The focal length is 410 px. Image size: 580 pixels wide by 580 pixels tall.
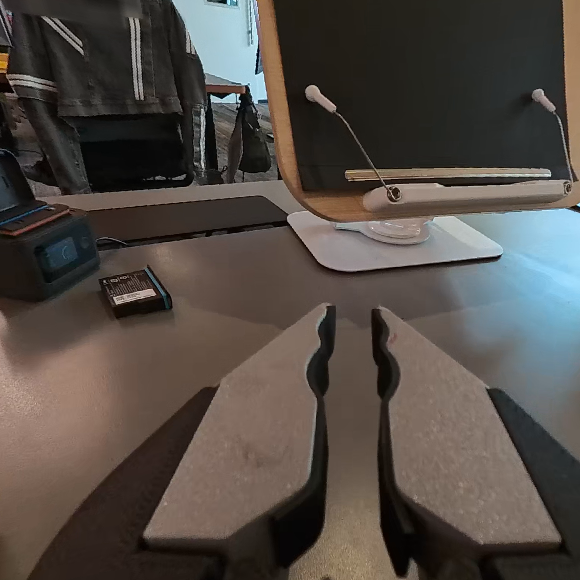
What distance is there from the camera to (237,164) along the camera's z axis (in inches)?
92.31

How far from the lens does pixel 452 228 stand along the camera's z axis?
0.52m

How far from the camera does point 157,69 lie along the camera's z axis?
1689 millimetres

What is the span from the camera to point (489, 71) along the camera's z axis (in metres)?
0.37

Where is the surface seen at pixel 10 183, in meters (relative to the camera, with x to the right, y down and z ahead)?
(-0.217, -0.079, 0.387)

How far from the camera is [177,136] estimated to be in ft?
6.27

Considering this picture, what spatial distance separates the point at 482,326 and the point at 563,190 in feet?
0.52

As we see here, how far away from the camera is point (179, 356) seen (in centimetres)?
29.2

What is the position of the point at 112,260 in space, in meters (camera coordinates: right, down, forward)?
(-0.157, -0.021, 0.417)

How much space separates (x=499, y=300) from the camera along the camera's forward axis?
36.1 centimetres

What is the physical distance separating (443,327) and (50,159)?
66.08 inches

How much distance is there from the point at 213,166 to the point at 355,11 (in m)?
2.14

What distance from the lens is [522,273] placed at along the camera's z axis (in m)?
0.41

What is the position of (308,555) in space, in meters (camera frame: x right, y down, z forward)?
(0.008, 0.116, 0.166)

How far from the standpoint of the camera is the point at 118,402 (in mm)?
252
